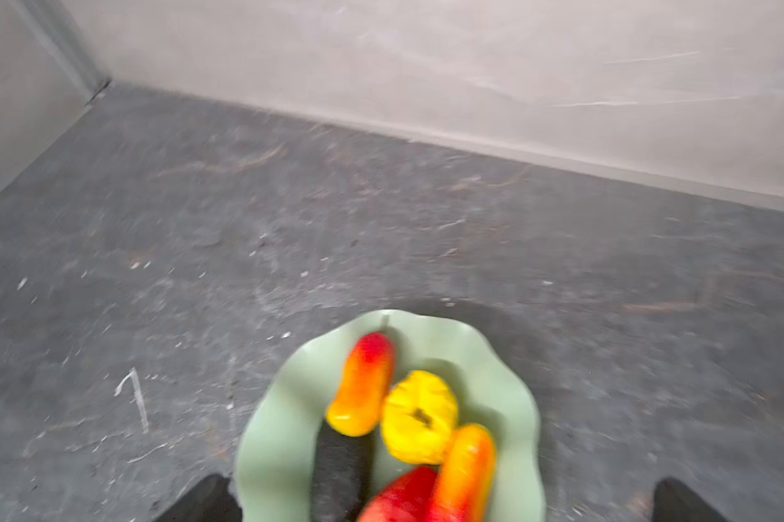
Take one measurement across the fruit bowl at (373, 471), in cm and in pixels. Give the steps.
Real size ≈ 22.6 cm
Edges: (234, 471), (538, 471)
Apparent size = 538 - 234 = 304 px
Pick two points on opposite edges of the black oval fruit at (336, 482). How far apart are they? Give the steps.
Real size ≈ 4.4 cm
Edges: (312, 479), (368, 486)
Apparent size = sqrt((368 - 312)^2 + (486 - 479)^2) = 56 px
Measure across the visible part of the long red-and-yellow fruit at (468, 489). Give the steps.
Real size ≈ 4.0 cm
Edges: (436, 481), (488, 495)
Apparent size = sqrt((488 - 436)^2 + (495 - 481)^2) = 54 px
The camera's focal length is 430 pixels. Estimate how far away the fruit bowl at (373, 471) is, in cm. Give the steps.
Depth = focal length * real size / apparent size = 430 * 22.6 / 304 = 32.0 cm
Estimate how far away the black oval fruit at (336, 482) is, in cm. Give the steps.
Depth = focal length * real size / apparent size = 430 * 4.4 / 56 = 33.8 cm
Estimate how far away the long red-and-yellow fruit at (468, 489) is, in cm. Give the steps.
Depth = focal length * real size / apparent size = 430 * 4.0 / 54 = 31.9 cm
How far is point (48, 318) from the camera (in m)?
0.458
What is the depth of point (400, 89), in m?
0.557
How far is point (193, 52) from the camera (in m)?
0.617
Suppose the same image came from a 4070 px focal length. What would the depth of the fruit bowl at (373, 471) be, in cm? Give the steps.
Depth = focal length * real size / apparent size = 4070 * 22.6 / 304 = 302.6 cm
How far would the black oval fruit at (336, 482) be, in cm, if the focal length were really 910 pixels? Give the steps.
Depth = focal length * real size / apparent size = 910 * 4.4 / 56 = 71.5 cm
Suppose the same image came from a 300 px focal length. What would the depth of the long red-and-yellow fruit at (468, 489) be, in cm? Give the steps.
Depth = focal length * real size / apparent size = 300 * 4.0 / 54 = 22.2 cm
